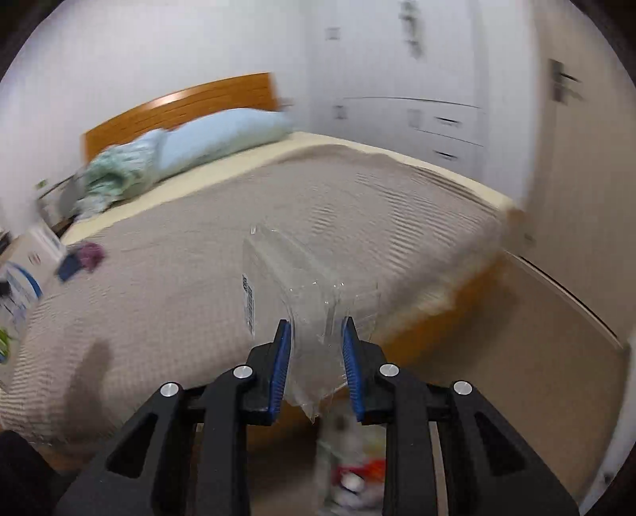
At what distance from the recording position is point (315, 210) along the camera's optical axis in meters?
0.535

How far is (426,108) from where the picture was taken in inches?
42.64

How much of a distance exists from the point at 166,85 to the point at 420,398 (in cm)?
234.6

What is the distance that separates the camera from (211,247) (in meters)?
0.453

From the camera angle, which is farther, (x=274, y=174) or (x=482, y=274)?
(x=274, y=174)

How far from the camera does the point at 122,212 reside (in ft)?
2.689

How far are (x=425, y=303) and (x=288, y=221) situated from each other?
1.029 ft

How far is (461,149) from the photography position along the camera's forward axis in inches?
40.22

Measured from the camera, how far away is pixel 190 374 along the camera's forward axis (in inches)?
9.28

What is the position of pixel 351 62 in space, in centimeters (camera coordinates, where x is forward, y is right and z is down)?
(138.0, 26.5, -153.4)

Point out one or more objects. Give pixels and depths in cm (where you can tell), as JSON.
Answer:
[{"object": "wooden headboard", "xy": [191, 107], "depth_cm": 148.8}, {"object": "clear plastic clamshell container", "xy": [306, 286]}]

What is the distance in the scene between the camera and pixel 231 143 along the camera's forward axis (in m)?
1.247

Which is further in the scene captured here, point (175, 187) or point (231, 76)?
point (231, 76)

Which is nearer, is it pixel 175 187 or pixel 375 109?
pixel 175 187

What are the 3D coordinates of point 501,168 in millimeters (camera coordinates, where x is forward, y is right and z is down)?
(855, 883, -459)

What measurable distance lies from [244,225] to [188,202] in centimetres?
34.0

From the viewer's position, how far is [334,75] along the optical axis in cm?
161.3

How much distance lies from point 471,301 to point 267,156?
1035 mm
